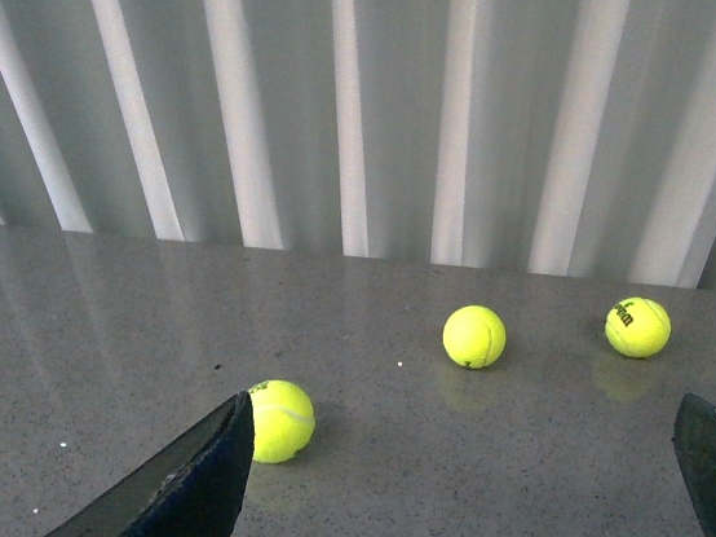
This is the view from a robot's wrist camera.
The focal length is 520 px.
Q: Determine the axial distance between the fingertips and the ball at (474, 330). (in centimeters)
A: 36.7
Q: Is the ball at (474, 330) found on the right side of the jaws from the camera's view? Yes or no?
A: yes
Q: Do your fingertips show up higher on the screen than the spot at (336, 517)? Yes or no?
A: yes
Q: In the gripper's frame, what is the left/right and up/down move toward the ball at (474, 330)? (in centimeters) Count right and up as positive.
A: (5.5, -21.6)
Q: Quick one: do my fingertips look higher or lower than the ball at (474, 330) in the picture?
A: lower
